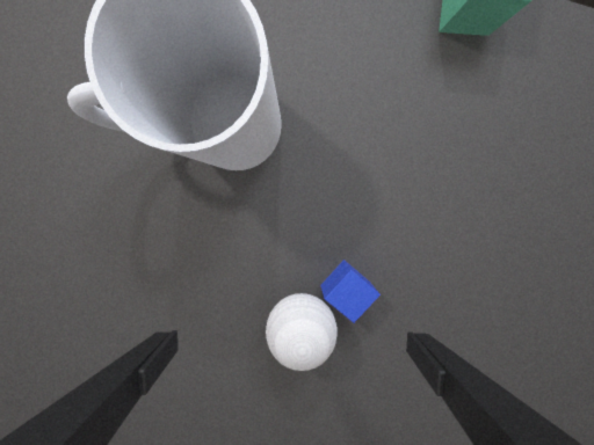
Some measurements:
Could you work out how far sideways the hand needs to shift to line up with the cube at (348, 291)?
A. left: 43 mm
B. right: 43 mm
B. right: 43 mm

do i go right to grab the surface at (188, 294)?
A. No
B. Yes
A. No

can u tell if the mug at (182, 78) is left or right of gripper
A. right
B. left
B. left

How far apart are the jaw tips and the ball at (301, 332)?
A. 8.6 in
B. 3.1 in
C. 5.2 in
B. 3.1 in

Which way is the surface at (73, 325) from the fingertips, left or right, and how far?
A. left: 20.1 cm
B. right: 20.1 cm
A. left: 20.1 cm

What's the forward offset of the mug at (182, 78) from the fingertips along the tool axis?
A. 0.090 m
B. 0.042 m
A. 0.090 m

